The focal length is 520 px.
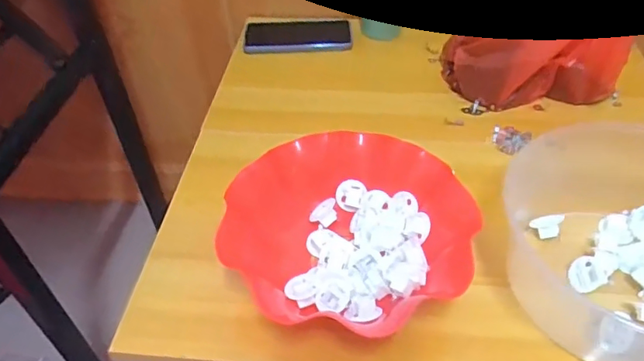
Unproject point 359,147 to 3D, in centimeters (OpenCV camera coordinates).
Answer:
(3.9, -3.4, 54.1)

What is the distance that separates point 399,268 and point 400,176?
10.8 centimetres

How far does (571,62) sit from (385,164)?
0.914 ft

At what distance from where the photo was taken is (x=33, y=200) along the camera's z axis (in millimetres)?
1053

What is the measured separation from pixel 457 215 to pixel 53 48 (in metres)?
0.61

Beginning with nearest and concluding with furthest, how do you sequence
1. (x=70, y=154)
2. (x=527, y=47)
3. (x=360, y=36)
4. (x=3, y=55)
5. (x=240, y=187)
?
(x=240, y=187) < (x=527, y=47) < (x=3, y=55) < (x=360, y=36) < (x=70, y=154)

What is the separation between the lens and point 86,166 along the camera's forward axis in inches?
45.46

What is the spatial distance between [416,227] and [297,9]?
555 mm

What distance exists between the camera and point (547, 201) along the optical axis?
51.9 cm

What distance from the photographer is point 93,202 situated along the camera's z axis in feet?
3.96

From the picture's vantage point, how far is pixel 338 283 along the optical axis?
0.46 metres

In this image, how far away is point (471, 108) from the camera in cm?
67.0

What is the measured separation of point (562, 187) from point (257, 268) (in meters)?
0.31

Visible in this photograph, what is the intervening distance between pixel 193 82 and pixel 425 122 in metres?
0.47

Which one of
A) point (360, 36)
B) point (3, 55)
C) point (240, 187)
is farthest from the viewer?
point (360, 36)

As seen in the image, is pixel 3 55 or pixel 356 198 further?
pixel 3 55

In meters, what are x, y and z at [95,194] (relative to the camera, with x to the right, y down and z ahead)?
(-0.524, 0.033, 1.203)

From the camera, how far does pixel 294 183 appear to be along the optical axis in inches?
21.06

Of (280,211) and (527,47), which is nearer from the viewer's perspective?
(280,211)

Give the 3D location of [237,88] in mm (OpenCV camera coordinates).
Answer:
(-115, -126, 712)

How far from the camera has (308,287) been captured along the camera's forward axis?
46.6cm

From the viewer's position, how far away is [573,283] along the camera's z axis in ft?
1.57
